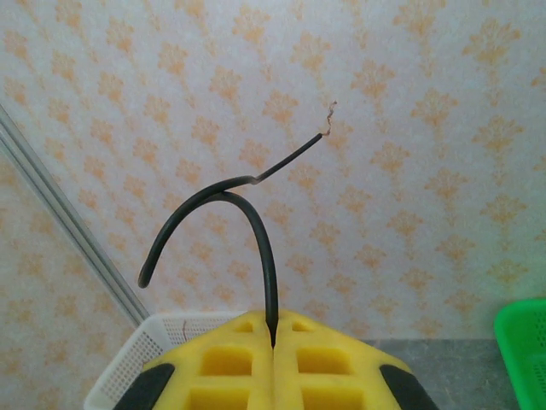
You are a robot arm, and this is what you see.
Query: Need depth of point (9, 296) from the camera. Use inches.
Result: 25.8in
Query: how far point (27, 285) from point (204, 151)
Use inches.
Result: 18.8in
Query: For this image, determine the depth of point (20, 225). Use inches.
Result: 27.3in
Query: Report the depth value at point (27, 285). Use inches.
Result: 27.0in
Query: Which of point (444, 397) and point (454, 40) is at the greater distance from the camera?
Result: Point (444, 397)
